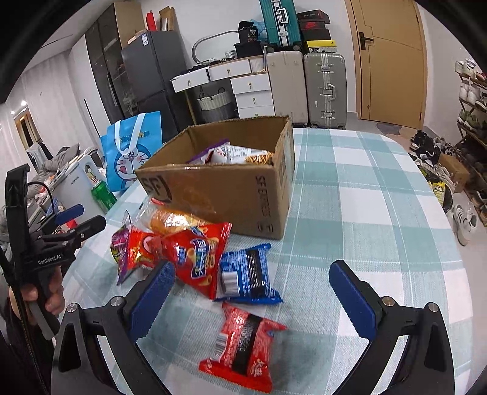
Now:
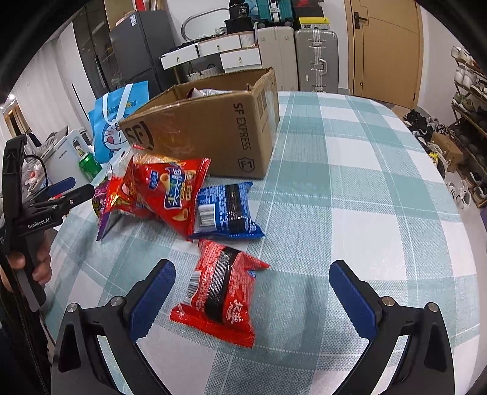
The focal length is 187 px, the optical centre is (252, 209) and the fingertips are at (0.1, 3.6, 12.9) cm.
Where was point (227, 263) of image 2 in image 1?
[251, 329]
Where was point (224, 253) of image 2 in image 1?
[248, 321]
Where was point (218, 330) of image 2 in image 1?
[241, 379]
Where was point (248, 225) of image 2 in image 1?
[268, 292]
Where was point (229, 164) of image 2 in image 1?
[248, 226]
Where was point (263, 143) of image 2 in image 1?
[282, 208]
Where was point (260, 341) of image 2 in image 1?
[278, 387]
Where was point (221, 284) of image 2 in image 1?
[246, 346]
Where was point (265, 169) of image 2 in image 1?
[282, 230]
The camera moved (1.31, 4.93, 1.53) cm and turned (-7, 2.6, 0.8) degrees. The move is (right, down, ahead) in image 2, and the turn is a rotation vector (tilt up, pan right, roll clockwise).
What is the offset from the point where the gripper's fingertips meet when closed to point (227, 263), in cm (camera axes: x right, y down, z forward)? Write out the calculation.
Match in image 1: (251, 329)
Lens distortion: too large to triangulate
Estimated depth ~ 14.1 cm
Right of the camera ~ -2.0 cm
Down from the camera ~ 4.2 cm
From the fingertips = (right, down, depth) - fingertips = (-2.0, 4.2, 14.1) - (0.1, 3.6, 12.9) = (-2.1, 0.6, 1.2) cm
If I closed now, would that point be between the fingertips? maybe
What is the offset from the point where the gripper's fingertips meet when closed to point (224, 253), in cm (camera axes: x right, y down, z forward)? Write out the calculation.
Match in image 1: (248, 321)
Lens distortion: too large to triangulate
Estimated depth ~ 14.8 cm
Right of the camera = (x - centre x) * depth / focal length = (224 - 252) * 14.8 / 187 = -2.2 cm
Down from the camera = (y - centre y) * depth / focal length = (253 - 209) * 14.8 / 187 = 3.5 cm
From the fingertips = (right, down, depth) - fingertips = (-2.2, 3.5, 14.8) - (0.1, 3.6, 12.9) = (-2.3, -0.1, 1.9) cm
If I closed now, would that point be between the fingertips? no
